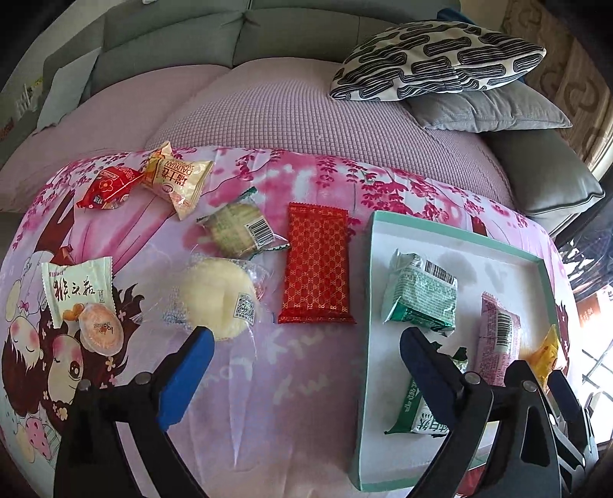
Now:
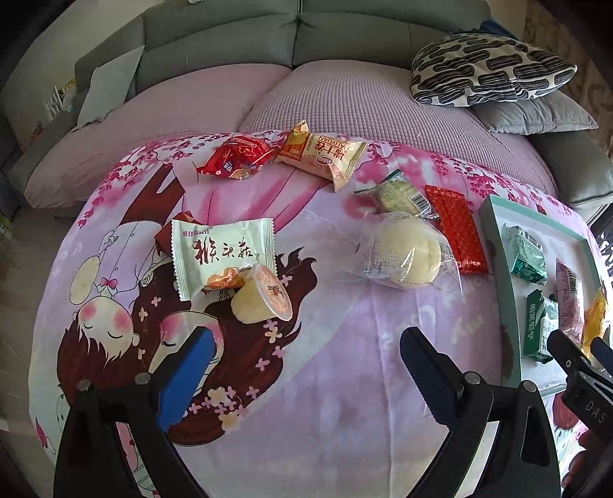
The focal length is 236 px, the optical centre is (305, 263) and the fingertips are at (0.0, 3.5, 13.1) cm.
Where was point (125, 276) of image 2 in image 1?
[32, 301]
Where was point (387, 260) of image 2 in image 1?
[181, 310]
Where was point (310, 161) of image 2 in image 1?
[159, 189]
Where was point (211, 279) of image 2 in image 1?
[65, 313]
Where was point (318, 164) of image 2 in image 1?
[164, 192]
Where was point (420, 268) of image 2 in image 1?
[211, 324]
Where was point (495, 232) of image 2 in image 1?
[368, 265]
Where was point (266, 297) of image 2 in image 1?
[87, 336]
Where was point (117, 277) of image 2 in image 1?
[28, 301]
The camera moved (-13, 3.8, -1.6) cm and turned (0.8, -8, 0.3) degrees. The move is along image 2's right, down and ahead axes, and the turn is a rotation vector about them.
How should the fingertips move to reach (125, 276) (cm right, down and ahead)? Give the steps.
Same point in image 1: (32, 301)
Lens distortion: too large to triangulate
Depth ≈ 19.5 cm
Right of the camera ≈ -19.0 cm
Down from the camera ≈ 1.3 cm
From the fingertips = (right, down, depth) - fingertips = (-19.0, 1.3, 19.5) - (0.0, 3.5, 13.1) = (-19.0, -2.2, 6.4) cm
Would closing now pinch that exact spot? no
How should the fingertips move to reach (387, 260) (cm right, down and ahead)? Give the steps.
Same point in image 1: (181, 310)
Lens distortion: too large to triangulate
Depth ≈ 16.5 cm
Right of the camera ≈ 6.0 cm
Down from the camera ≈ -0.2 cm
From the fingertips = (right, down, depth) - fingertips = (6.0, -0.2, 16.5) - (0.0, 3.5, 13.1) = (6.0, -3.7, 3.4) cm
Would closing now pinch that exact spot? no
